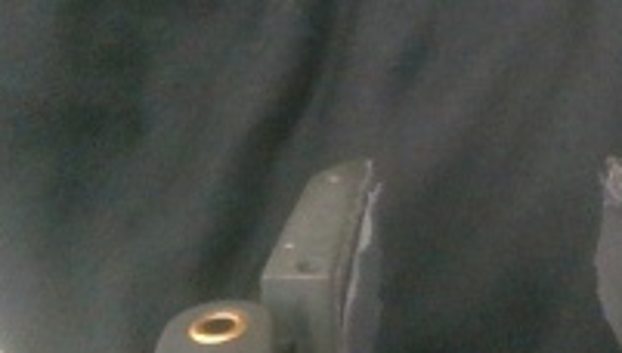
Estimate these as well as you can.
How far back from the lens is the point at column 326, row 125?
=> approximately 17.4 cm
So how far away from us is the point at column 168, row 156 in this picture?
=> approximately 17.4 cm
So how far away from us is the point at column 252, row 332 in this picture?
=> approximately 7.0 cm
Give me the depth of the point at column 379, row 60.
=> approximately 17.4 cm
Determine the distance from the point at column 168, row 156 to the point at column 379, row 60.
=> approximately 5.8 cm
